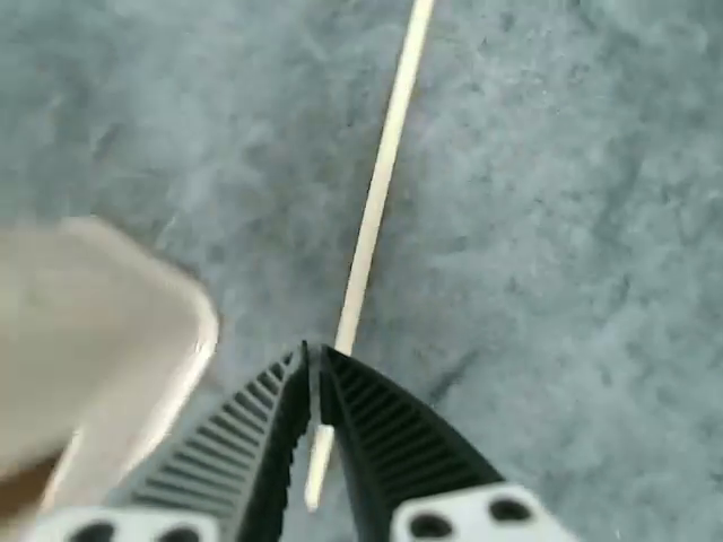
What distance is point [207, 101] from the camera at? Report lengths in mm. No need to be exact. about 155 millimeters
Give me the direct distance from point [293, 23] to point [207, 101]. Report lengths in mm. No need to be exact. about 34 millimeters
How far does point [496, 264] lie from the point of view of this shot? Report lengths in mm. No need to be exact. about 149 millimeters
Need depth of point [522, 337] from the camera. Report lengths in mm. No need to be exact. about 149 millimeters
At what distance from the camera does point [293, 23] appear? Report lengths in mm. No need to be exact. about 149 millimeters
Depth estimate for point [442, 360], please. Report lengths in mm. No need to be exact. about 154 millimeters
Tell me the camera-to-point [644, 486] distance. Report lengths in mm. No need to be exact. about 149 millimeters
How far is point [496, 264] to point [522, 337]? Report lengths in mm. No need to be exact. about 23 millimeters
